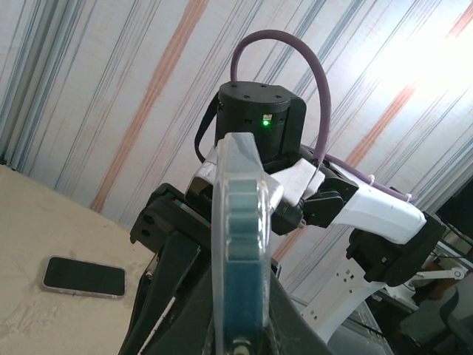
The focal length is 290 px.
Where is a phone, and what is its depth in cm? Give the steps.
Position in the image: (71, 276)
Edge pixels: (45, 272), (125, 284)
Span in pixels = sqrt((125 - 45)^2 + (284 - 272)^2) = 81 px
Actual span ≈ 14.6 cm
Depth = focal length * actual span / span in pixels = 290 * 14.6 / 81 = 52.3 cm
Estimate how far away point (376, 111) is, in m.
0.72
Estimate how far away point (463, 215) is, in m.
0.81
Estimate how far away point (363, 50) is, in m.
0.67
